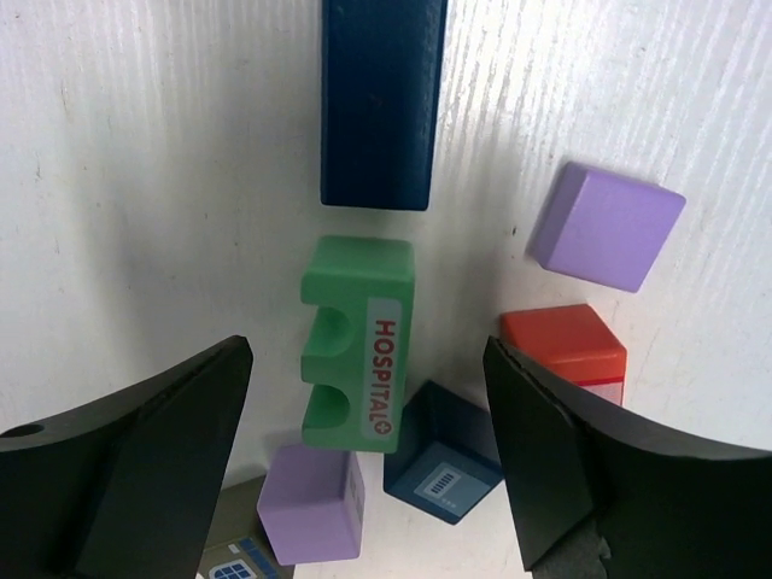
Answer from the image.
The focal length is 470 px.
Which way, left or right, should the view swing so the shot moves off the purple block at (607, 223) and onto the blue block at (443, 467)?

left

Were the blue block at (443, 467) swapped with the purple block at (607, 223), would the blue block at (443, 467) move toward the right side of the frame?

yes

If every pixel's y is replaced by the image height minus y, which side of the green block at (357, 278) does the red-orange block at (567, 338) land on, right or left?

right

Which direction, left or right as seen in the image, should the red-orange block at (567, 338) be nudged to get it closer to the green block at (357, 278)?

left

